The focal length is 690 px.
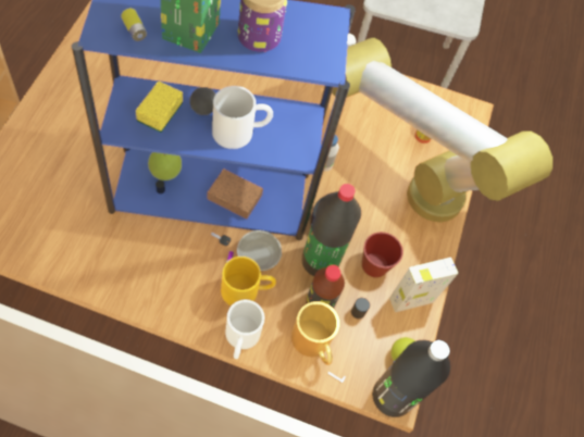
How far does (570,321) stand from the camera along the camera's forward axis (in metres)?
2.590

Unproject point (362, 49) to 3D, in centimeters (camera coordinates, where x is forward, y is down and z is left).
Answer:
(150.7, -36.8, -15.3)

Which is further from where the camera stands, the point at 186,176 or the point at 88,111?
the point at 186,176

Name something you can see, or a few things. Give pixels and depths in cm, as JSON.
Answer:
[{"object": "cup", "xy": [381, 253], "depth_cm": 158.8}, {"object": "bottle", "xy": [326, 286], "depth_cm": 140.0}, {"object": "box", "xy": [235, 194], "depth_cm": 157.9}, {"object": "mug", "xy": [315, 327], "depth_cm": 148.8}]

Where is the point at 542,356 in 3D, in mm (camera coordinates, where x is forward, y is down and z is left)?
(2509, 491, -891)

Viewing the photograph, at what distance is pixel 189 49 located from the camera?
1.118 meters

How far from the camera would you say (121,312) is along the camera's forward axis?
145.1cm

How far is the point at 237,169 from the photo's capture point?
1652 millimetres

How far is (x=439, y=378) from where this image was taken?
1.213m

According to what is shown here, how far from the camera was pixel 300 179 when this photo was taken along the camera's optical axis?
1.659 meters

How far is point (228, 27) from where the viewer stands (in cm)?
115.1

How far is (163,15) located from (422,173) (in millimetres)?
748

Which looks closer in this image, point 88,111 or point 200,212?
point 88,111

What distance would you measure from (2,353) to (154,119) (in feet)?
1.745

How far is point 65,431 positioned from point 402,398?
103.4cm

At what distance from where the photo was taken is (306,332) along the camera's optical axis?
1.481 metres

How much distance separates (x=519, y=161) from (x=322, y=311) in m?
0.489

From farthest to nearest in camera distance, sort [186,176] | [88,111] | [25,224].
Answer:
[186,176] → [25,224] → [88,111]
